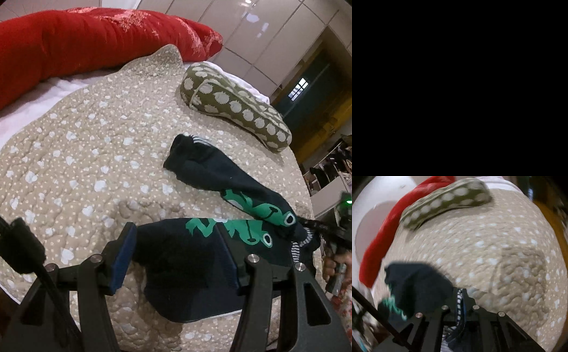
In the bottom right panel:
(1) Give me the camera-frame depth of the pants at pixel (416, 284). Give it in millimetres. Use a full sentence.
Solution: The pants at pixel (416, 284) sit 150 mm from the camera.
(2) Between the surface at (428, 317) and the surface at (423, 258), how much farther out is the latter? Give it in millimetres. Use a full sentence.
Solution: Behind the surface at (428, 317), at a greater camera distance, sits the surface at (423, 258), by 139 mm.
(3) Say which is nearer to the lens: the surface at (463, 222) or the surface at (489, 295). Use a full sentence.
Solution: In the comparison between the surface at (463, 222) and the surface at (489, 295), the closer to the camera is the surface at (489, 295).
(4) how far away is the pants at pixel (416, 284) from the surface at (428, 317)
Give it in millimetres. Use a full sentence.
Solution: Measured point to point, the surface at (428, 317) and the pants at pixel (416, 284) are 105 mm apart.
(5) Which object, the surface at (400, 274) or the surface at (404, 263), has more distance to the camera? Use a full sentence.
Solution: Of the two, the surface at (400, 274) and the surface at (404, 263), the farther is the surface at (404, 263).
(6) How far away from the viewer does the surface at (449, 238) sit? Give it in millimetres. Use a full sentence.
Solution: Measured from the camera, the surface at (449, 238) is 194 mm away.
